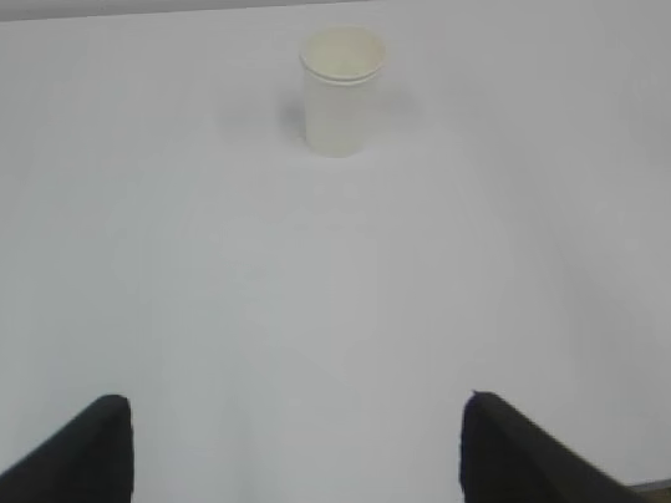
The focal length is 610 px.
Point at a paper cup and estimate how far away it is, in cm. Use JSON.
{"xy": [340, 56], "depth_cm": 51.5}
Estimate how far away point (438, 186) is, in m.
0.511
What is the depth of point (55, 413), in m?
0.378
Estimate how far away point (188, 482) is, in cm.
35.2
